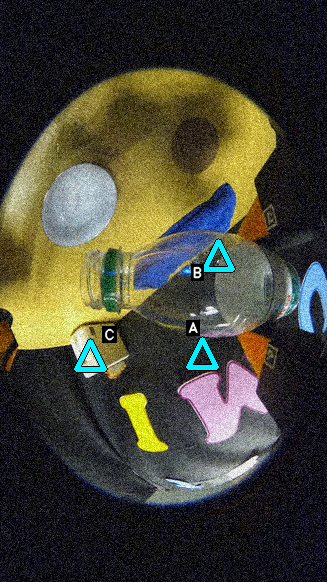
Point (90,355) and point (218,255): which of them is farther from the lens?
point (90,355)
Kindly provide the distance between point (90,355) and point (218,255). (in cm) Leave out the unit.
40.0
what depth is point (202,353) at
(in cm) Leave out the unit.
37.4
